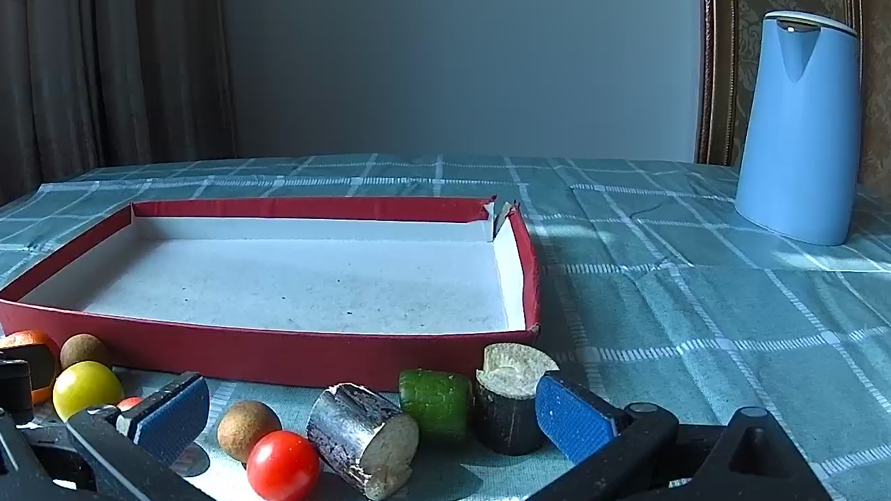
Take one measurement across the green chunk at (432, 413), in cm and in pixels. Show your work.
Real size ≈ 2.8 cm
Edges: (431, 441), (435, 371)
Size in the image = sqrt((435 - 431)^2 + (441 - 371)^2) = 70 px
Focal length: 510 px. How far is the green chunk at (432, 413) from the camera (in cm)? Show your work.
Distance = focal length * real size / size in the image = 510 * 2.8 / 70 = 20.4 cm
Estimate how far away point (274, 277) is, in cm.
34.3
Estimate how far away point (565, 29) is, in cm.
99.7
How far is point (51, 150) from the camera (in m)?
0.852
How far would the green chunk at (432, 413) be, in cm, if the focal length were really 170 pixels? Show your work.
Distance = focal length * real size / size in the image = 170 * 2.8 / 70 = 6.8 cm
